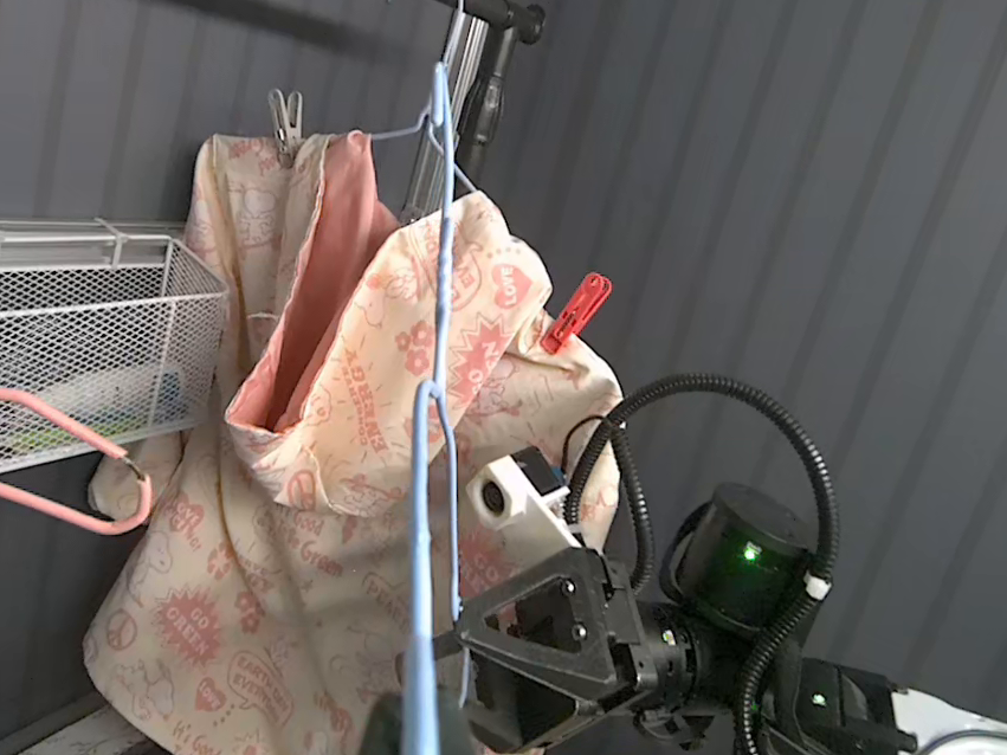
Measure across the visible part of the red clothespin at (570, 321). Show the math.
Real span ≈ 5.7 cm
Edge pixels: (547, 352), (605, 277)
Span in the image = √((605 − 547)² + (352 − 277)²) = 95 px
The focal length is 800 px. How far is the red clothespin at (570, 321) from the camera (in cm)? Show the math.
Distance = focal length × real span ÷ span in the image = 800 × 5.7 ÷ 95 = 48.0 cm
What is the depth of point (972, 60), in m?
0.673
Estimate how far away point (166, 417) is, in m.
0.615
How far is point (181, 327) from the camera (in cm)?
59.0
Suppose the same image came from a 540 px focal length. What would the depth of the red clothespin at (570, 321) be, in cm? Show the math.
Distance = focal length × real span ÷ span in the image = 540 × 5.7 ÷ 95 = 32.4 cm
